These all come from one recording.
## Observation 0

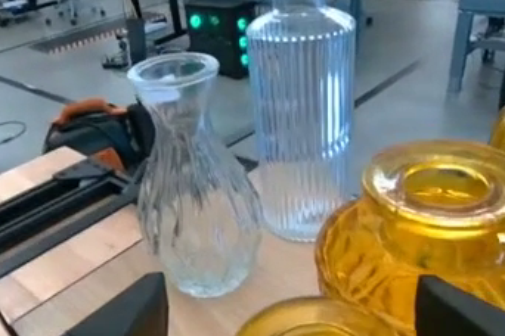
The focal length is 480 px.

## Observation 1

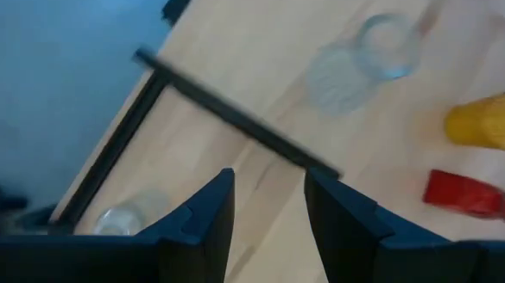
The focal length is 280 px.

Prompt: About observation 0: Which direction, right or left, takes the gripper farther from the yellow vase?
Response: left

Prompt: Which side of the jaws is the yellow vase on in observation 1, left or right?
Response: right

